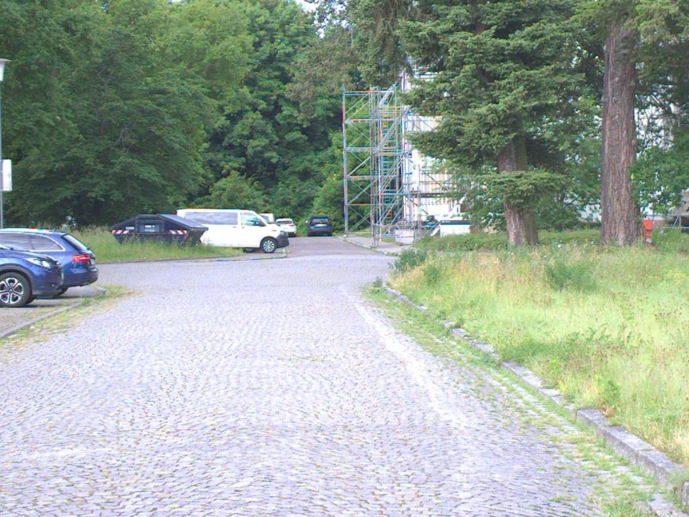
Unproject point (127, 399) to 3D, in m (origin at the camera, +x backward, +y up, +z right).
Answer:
(-17.32, -1.19, -1.85)

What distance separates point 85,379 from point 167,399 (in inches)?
94.8

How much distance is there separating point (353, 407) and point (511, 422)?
143 centimetres

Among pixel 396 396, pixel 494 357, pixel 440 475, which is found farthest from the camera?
pixel 494 357

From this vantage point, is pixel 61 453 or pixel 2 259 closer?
pixel 61 453

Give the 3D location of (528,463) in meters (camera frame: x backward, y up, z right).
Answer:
(-13.10, -1.31, 1.19)

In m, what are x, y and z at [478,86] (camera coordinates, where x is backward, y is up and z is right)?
(-48.77, 4.12, 3.22)

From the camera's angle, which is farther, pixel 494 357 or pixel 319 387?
pixel 494 357

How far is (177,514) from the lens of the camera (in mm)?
10596

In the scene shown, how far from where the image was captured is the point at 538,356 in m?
19.7

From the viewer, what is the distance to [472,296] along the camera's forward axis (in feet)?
106

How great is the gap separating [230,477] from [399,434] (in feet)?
9.58

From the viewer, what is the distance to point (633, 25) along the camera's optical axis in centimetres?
4661

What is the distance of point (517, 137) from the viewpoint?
48358 millimetres

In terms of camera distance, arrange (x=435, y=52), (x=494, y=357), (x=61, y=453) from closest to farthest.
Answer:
1. (x=61, y=453)
2. (x=494, y=357)
3. (x=435, y=52)

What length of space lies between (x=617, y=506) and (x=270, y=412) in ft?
16.2

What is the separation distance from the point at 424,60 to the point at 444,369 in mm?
30973

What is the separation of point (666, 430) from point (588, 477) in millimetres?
1186

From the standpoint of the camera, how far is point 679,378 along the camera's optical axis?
16.7 m

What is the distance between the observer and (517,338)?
22.9 m

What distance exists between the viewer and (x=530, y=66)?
48.6 metres

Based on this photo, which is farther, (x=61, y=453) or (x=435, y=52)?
(x=435, y=52)

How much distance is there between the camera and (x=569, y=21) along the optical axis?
4935 cm
